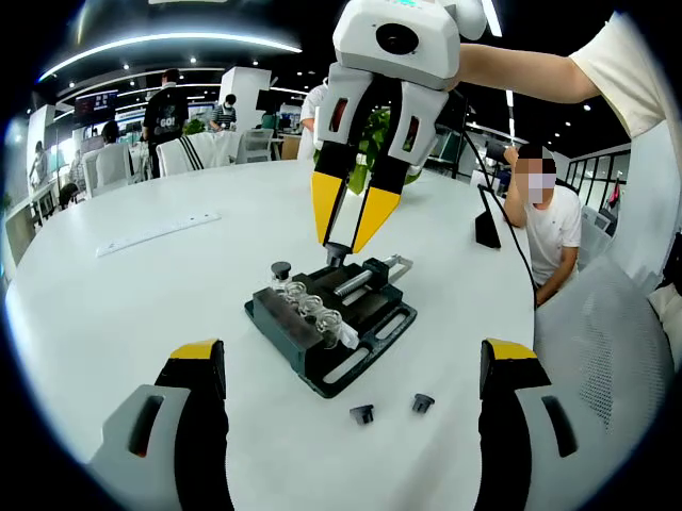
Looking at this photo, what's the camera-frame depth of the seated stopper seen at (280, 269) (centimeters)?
20.2 centimeters from the camera.
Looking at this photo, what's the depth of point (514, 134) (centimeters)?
405.8 centimeters from the camera.
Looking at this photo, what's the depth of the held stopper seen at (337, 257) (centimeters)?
15.8 centimeters from the camera.
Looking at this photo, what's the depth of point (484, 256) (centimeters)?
45.0 centimeters from the camera.
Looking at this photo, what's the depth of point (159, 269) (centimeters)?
24.9 centimeters from the camera.
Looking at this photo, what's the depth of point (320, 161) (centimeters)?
14.3 centimeters from the camera.
